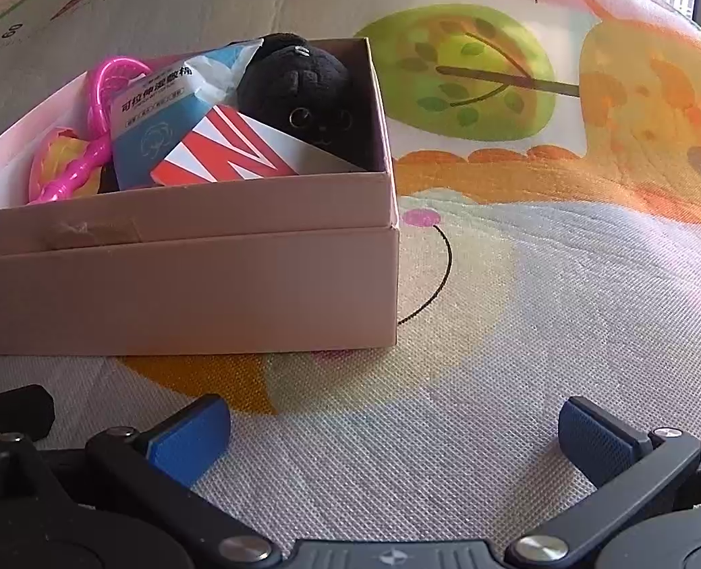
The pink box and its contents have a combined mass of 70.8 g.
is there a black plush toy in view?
Yes, there is.
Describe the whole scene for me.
An open pink box sits on a colorful printed mat, holding a black plush toy, a blue and white packet, a red and white striped item and a bright pink plastic object. The mat has cartoon-like shapes in green, orange and yellow. Two gripper fingers with blue pads reach in from the bottom of the view.
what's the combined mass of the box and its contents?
70.8 g
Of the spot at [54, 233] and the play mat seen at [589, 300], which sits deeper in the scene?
The play mat seen at [589, 300] is more distant.
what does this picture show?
A gripper's view of an open pink box of assorted items resting on a brightly patterned mat.
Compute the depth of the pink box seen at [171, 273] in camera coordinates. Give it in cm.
15.1 cm from the camera.
